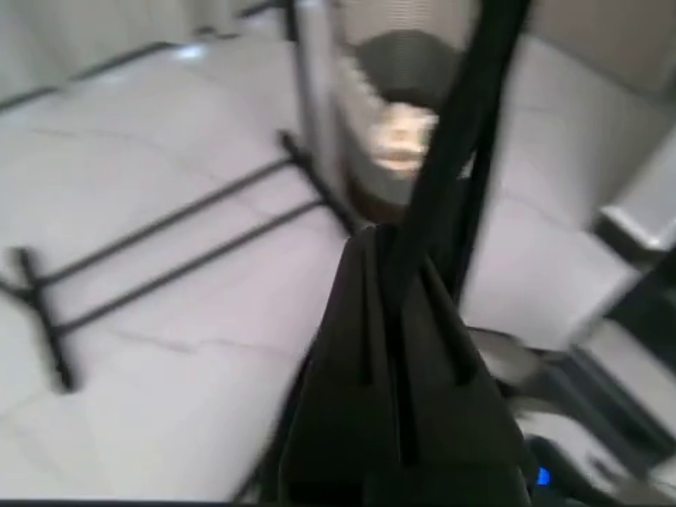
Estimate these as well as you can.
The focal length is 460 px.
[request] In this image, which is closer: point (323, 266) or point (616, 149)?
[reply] Point (323, 266).
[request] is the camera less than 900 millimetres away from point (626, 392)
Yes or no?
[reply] Yes.
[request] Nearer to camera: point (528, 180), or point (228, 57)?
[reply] Point (528, 180).
